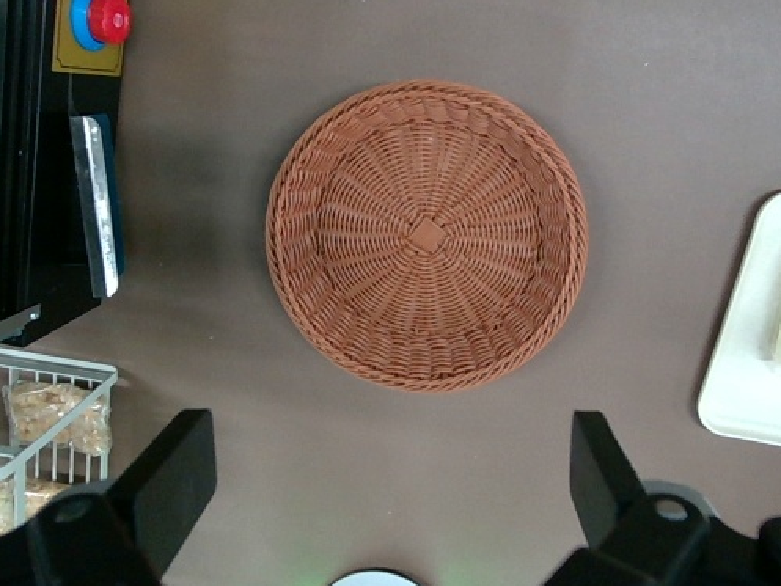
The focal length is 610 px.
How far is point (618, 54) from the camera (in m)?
0.561
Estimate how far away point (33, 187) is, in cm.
47.5
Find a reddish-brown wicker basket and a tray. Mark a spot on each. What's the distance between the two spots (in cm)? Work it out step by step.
Reddish-brown wicker basket: pixel (426, 231), depth: about 59.3 cm
Tray: pixel (758, 398), depth: about 63.0 cm
Gap in the image plane: about 38.5 cm
Depth gap = 63.0 - 59.3 = 3.7 cm
Total distance = sqrt(gap in the image plane^2 + depth gap^2) = sqrt(38.5^2 + 3.7^2) = 38.7 cm
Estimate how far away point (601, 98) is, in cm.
57.1
